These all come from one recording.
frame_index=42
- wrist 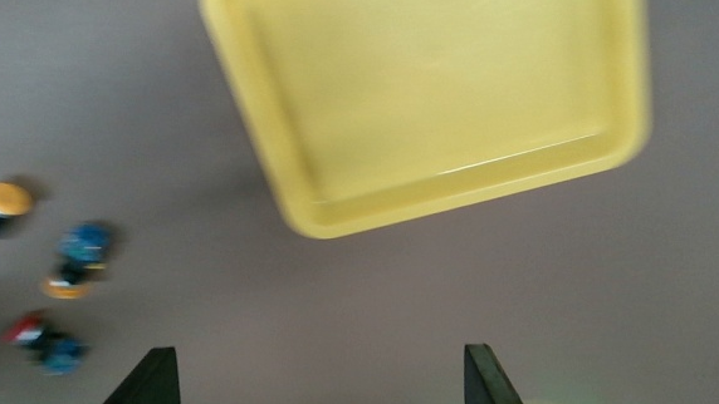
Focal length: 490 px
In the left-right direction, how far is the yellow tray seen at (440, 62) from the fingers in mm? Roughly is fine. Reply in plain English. Something like 90 millimetres to the right.
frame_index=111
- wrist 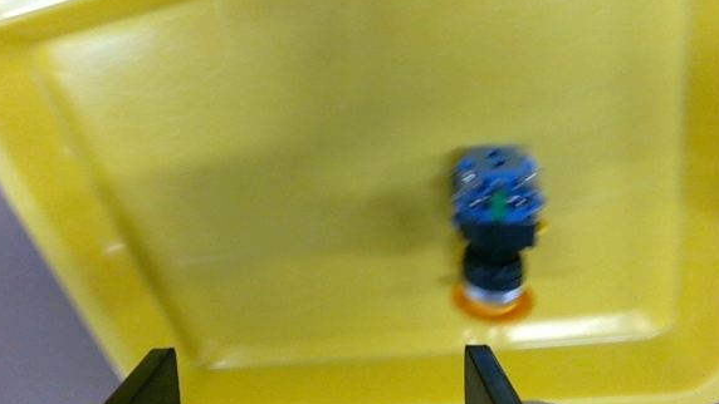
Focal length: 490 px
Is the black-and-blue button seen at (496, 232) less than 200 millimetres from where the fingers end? Yes
